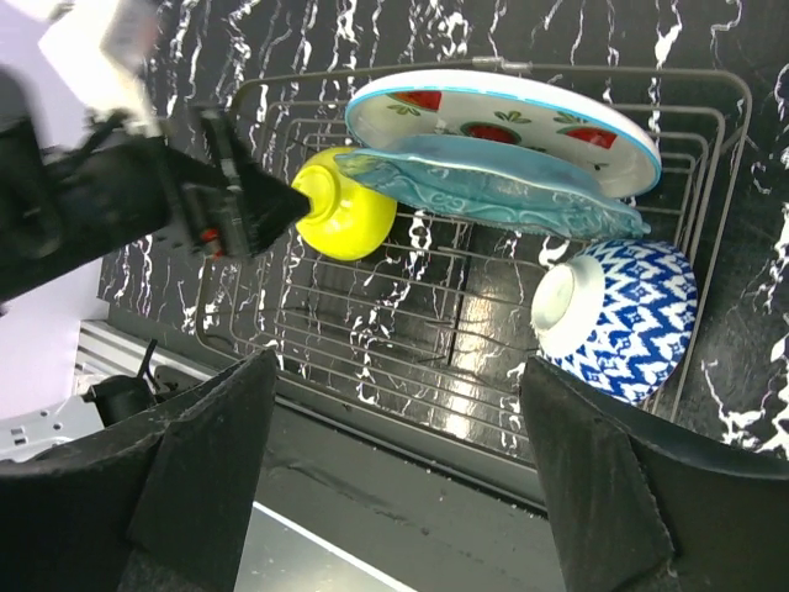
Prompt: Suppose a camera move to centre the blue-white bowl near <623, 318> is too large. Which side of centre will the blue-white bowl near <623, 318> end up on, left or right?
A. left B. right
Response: A

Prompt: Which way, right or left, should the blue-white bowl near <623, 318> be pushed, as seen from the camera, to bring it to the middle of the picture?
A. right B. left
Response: B

